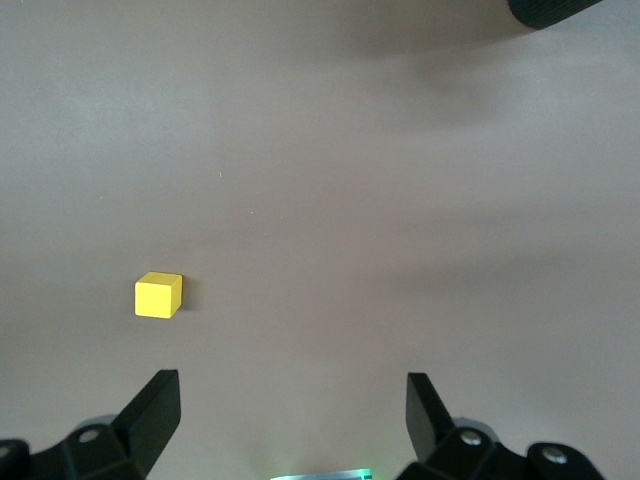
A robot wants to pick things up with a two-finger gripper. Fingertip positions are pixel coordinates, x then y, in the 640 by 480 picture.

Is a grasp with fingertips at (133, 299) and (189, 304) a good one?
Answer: Yes

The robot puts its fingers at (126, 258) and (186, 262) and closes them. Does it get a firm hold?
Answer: No

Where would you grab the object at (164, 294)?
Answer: [[134, 277], [187, 307]]

